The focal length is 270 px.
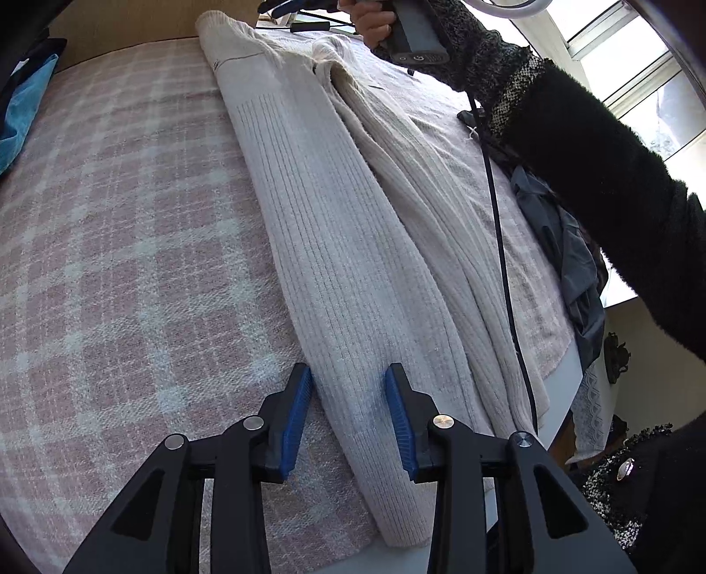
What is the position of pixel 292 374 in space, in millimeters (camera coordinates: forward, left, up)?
(109, 23, -33)

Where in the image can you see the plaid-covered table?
(110, 229)

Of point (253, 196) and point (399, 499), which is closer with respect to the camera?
point (399, 499)

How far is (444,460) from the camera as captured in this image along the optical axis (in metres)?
0.064

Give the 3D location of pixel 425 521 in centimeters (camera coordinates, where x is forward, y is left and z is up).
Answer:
(10.9, -4.4, -12.6)

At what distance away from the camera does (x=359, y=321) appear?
12.6 centimetres

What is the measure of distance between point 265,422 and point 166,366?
0.063 meters

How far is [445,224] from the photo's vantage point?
6.60 inches

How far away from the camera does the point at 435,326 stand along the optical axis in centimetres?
13.9

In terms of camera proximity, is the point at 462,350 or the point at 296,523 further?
the point at 462,350

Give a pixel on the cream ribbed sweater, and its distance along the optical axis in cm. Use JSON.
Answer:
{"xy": [336, 247], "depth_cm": 13.1}

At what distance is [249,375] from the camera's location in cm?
11.7

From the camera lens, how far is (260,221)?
14.7 cm

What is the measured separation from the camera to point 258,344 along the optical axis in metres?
0.124

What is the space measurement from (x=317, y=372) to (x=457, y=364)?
3.09 inches

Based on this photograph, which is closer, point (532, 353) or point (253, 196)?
point (253, 196)

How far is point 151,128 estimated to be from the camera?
0.136 meters

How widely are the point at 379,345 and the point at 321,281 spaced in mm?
40

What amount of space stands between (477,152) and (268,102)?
0.322 meters
